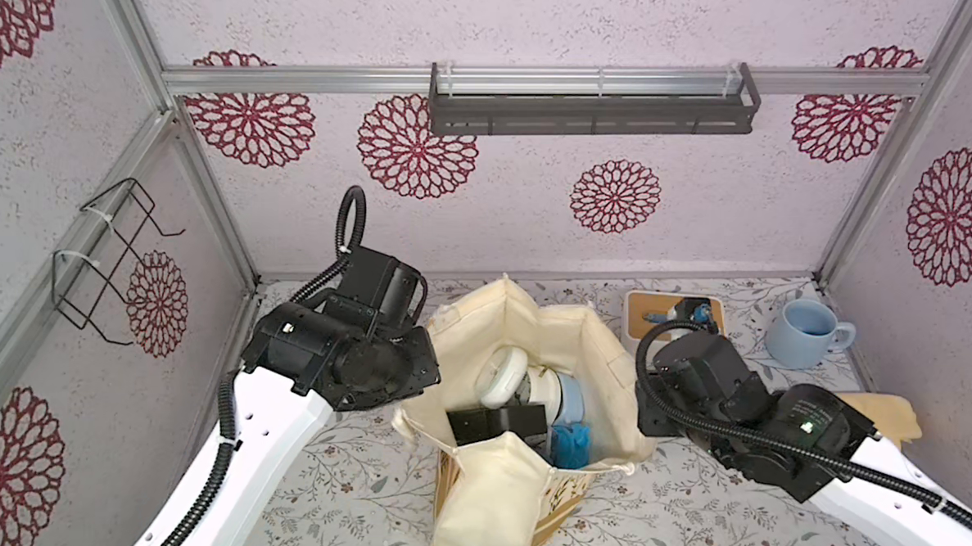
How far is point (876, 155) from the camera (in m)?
1.062
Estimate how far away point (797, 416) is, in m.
0.477
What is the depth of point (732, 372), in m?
0.512
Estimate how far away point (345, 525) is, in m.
0.908
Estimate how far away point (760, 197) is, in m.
1.144
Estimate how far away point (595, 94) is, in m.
0.944
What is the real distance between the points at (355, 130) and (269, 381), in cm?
69.5
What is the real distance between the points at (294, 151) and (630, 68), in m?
0.580
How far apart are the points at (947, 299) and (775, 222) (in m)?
0.327
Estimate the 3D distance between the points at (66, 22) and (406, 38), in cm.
42.9
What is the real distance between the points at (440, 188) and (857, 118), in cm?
72.2
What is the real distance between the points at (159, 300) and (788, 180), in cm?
110.6
